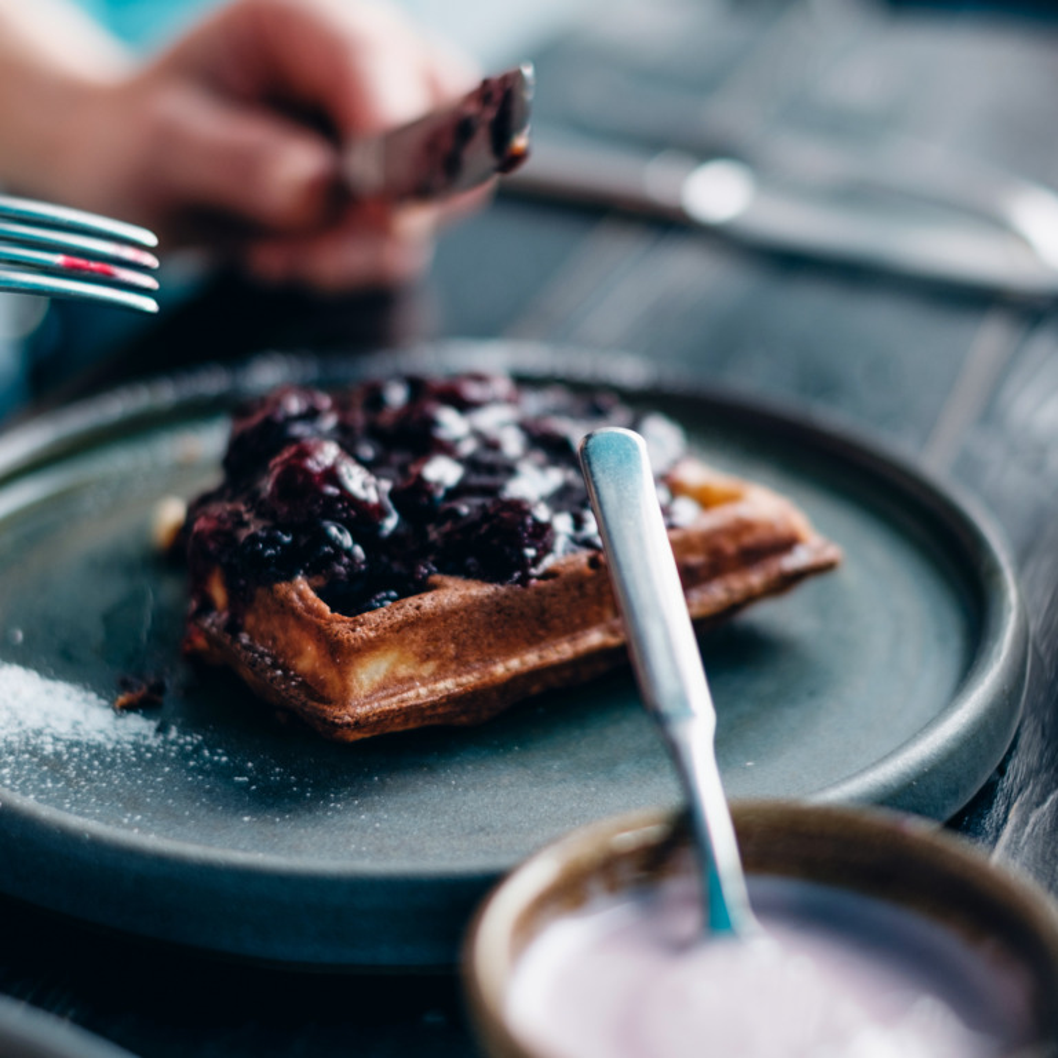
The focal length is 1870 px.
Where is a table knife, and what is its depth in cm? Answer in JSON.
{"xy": [448, 145], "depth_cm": 42.9}
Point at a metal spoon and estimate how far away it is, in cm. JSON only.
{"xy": [667, 655], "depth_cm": 29.5}
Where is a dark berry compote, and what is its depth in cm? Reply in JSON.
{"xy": [407, 486], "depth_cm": 36.9}
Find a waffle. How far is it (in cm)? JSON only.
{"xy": [489, 619], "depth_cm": 36.2}
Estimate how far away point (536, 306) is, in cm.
59.0
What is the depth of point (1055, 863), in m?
0.324
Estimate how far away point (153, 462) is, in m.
0.458
